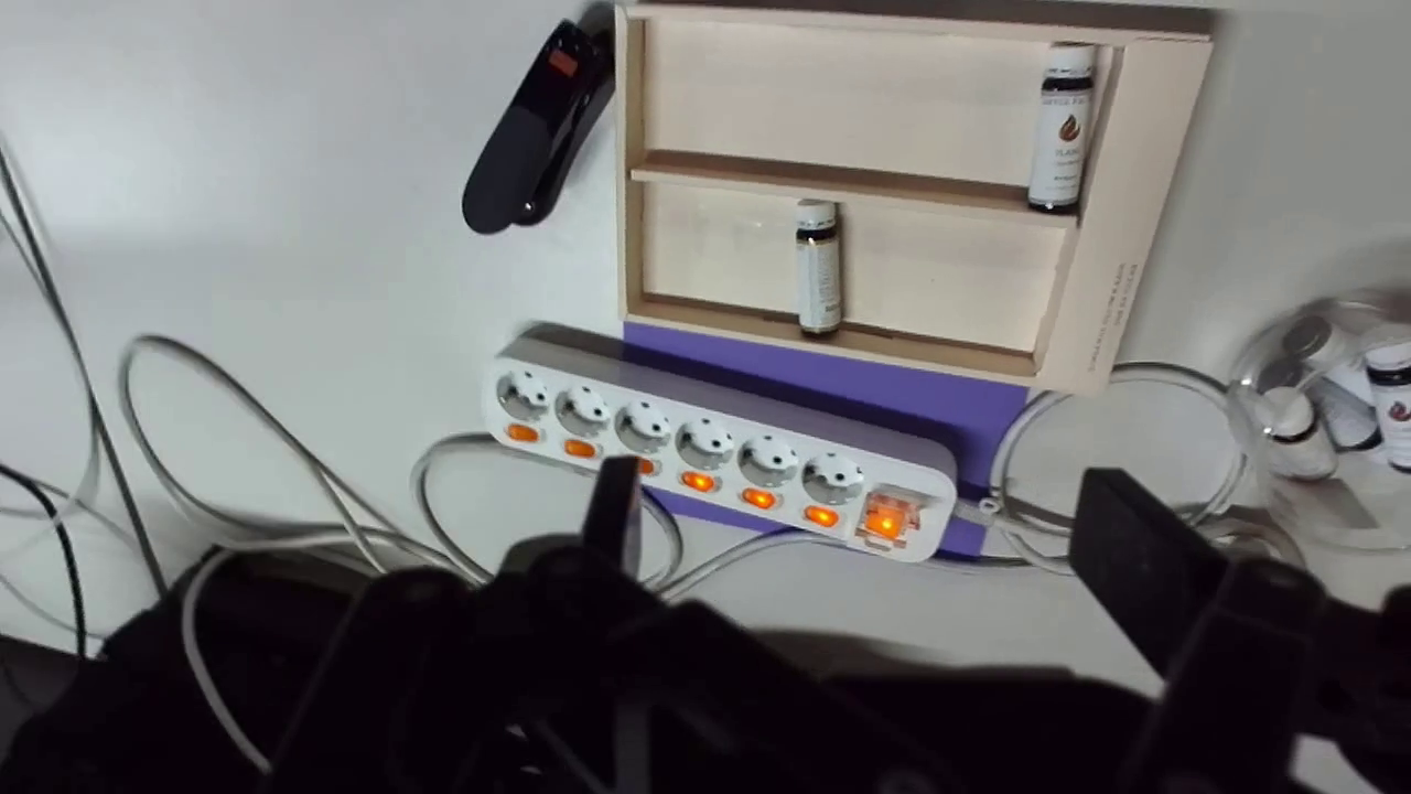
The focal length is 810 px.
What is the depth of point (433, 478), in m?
0.65
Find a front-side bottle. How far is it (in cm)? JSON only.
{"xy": [1062, 132], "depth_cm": 39.9}
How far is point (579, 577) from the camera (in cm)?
11.2
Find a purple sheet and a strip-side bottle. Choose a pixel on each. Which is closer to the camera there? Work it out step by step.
Purple sheet: at (915, 398), depth ~ 51.4 cm
Strip-side bottle: at (819, 277), depth ~ 46.7 cm
Compare the depths: 46.7 < 51.4
Answer: strip-side bottle
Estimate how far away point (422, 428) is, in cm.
62.6
